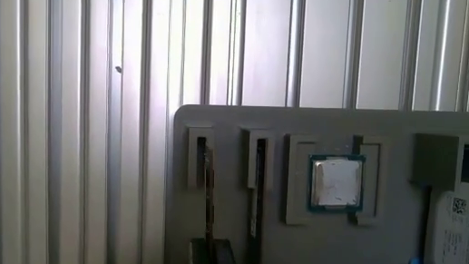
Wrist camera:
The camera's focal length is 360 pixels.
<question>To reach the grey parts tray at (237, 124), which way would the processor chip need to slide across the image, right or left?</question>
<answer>Left</answer>
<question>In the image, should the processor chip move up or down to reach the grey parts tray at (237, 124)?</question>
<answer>Up</answer>
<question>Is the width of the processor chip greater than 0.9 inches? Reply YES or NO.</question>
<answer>YES</answer>
